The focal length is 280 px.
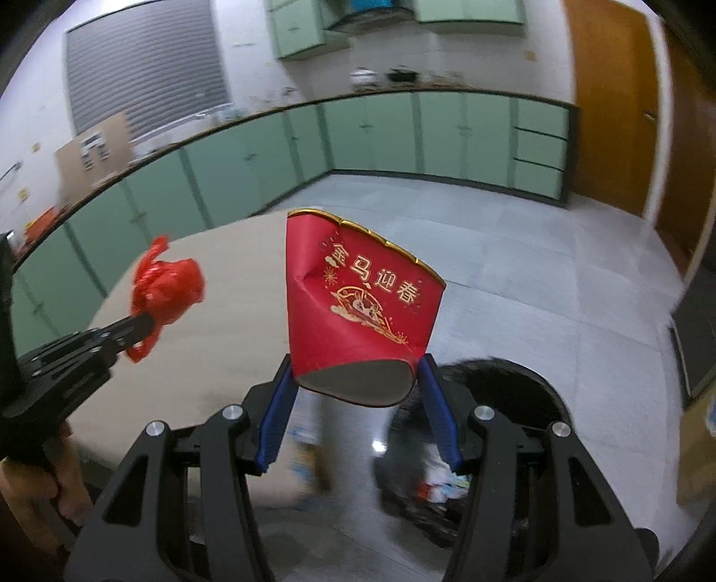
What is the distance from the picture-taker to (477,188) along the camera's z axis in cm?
181.7

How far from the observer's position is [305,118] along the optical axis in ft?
6.559

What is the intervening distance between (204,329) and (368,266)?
0.315 m

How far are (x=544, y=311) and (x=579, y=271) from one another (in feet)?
1.351

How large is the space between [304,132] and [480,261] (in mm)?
1836

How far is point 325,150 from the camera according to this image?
7.646 feet

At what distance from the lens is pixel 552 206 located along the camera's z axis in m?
1.523

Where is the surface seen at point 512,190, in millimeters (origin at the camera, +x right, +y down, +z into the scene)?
(1103, -741, 1666)

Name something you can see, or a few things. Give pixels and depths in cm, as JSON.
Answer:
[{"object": "crushed red paper cup", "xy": [358, 305], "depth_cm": 11.4}, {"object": "floor", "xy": [514, 278], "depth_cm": 105.2}]

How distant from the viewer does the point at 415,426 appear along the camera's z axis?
17.49 inches

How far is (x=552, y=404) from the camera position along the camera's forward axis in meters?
0.374

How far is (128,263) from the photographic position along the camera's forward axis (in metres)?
1.209

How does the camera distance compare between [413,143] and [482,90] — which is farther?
[413,143]

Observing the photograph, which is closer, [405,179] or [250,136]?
[250,136]

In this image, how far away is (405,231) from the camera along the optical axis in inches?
57.29

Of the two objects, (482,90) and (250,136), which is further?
(250,136)

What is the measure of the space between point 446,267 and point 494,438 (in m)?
1.175

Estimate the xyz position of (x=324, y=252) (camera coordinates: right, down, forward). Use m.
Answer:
(-0.016, -0.018, 0.119)
